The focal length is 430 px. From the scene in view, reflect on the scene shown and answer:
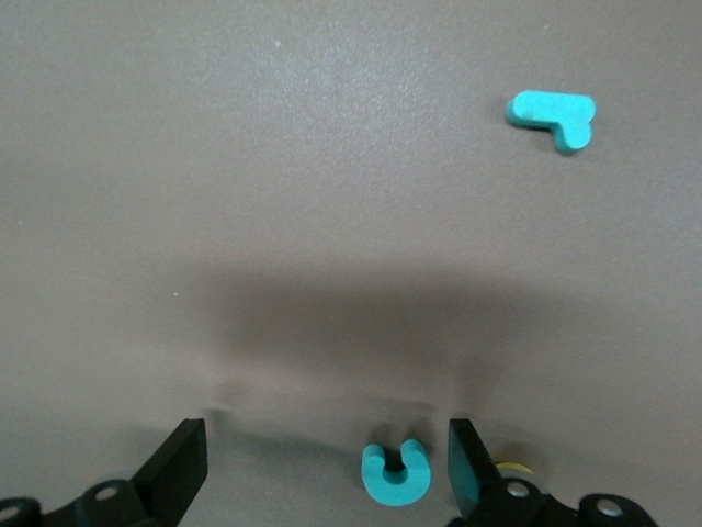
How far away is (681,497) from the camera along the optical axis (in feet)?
0.51

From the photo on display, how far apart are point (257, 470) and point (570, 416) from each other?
0.386 feet

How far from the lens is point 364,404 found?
0.508ft

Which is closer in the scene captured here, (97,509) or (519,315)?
(97,509)

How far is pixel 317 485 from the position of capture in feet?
0.53

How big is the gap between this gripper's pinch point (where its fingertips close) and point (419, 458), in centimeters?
3.6

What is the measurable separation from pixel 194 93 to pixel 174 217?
0.138 ft

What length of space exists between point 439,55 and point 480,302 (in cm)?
8.3

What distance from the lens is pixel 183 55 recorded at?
139 mm

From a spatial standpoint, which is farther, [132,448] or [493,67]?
[132,448]

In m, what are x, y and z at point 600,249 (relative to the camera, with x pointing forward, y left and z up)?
(0.143, -0.084, 0.006)

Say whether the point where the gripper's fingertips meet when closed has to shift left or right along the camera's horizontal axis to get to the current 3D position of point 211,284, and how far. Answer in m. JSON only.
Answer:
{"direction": "left", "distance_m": 0.040}

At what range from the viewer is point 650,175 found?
13.9cm

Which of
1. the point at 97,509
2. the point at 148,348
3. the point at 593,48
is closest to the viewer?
the point at 97,509

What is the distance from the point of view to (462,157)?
0.14 m

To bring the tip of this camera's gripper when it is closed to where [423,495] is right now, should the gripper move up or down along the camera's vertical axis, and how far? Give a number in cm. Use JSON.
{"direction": "down", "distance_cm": 2.4}

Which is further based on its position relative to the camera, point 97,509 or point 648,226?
point 648,226

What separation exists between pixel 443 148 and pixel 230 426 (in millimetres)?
126

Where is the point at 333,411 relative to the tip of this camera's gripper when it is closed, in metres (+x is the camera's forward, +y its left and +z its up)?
(-0.008, -0.003, 0.010)

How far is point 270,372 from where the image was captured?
0.15 metres

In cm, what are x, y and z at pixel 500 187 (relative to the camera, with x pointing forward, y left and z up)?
(14.2, -4.9, 2.7)

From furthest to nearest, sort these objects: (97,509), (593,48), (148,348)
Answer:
1. (148,348)
2. (593,48)
3. (97,509)

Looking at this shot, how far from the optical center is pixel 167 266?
0.15m

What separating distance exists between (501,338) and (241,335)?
0.303 feet

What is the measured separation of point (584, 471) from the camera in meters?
0.16

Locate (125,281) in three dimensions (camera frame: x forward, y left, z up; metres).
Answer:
(0.151, 0.082, -0.005)

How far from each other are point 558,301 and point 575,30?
0.09 m
